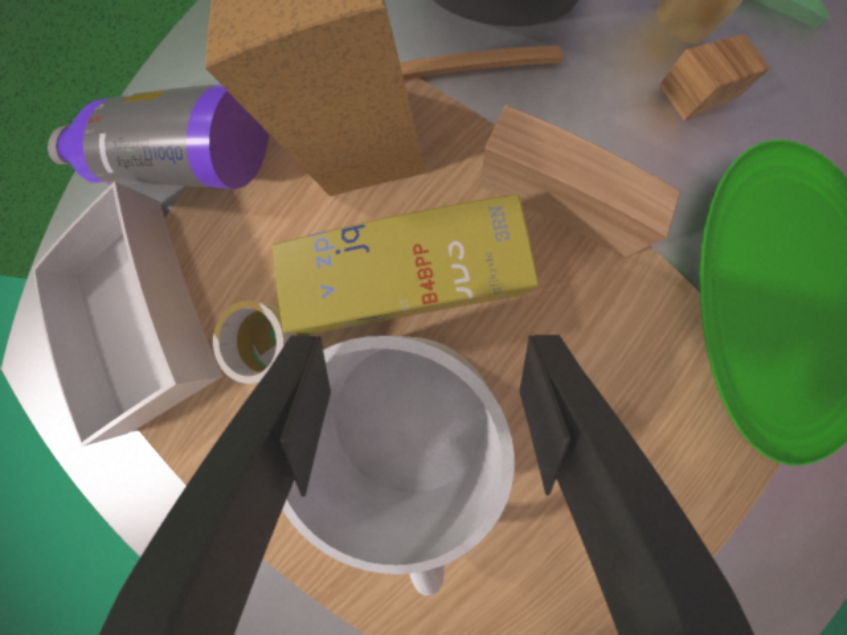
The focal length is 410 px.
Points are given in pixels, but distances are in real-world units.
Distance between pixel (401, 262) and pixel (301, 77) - 8.3 centimeters
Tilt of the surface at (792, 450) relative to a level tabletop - 29 deg
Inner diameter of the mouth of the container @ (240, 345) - 3.2 centimeters
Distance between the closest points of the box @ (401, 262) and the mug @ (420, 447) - 0.9 centimeters
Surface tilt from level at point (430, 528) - 89 deg
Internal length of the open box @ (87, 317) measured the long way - 12.2 centimeters
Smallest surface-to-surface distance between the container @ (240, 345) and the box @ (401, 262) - 0.4 centimeters
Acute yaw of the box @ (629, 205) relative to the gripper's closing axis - 25 deg
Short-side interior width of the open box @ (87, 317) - 9.4 centimeters
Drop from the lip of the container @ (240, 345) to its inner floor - 3.4 centimeters
